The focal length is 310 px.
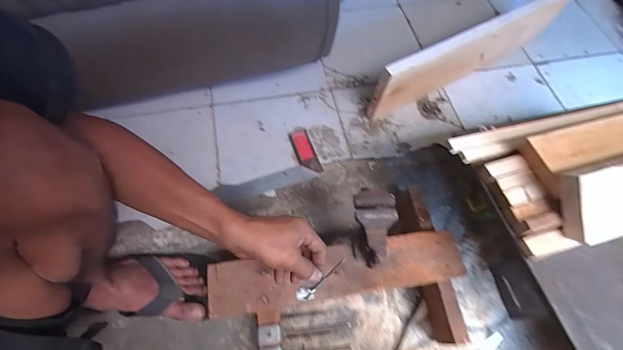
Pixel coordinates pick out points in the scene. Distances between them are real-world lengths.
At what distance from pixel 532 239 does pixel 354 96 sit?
51.4 centimetres

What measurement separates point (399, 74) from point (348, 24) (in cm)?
37.5

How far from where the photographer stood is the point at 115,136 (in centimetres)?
35.8

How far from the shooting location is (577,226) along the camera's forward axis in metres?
0.379

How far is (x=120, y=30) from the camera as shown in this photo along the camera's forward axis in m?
0.516

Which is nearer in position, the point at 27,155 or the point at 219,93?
the point at 27,155

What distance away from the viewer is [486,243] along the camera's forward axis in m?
0.638

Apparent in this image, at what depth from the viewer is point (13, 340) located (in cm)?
34.7

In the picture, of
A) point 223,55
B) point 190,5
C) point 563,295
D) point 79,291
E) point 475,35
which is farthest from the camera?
point 475,35

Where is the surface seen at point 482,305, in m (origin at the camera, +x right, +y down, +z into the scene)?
(0.323, 0.247, 0.587)

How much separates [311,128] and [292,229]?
39.7 centimetres

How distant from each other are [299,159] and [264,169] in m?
0.081

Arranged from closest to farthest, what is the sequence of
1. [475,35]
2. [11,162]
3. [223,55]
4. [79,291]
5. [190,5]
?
[11,162], [79,291], [190,5], [223,55], [475,35]

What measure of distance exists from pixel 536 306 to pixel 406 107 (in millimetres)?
488

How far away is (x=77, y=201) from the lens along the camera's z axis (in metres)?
0.238

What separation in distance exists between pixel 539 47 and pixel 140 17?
3.331ft

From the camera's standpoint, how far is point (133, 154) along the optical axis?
36.1 cm

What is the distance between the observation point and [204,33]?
56.5 centimetres

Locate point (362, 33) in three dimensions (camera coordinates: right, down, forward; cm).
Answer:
(15.2, -42.6, 93.8)

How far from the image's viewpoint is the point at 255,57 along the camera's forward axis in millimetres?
642

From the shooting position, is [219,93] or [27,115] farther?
[219,93]

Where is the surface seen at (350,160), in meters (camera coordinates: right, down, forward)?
(0.091, -0.032, 0.713)

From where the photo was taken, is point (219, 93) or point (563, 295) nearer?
point (563, 295)
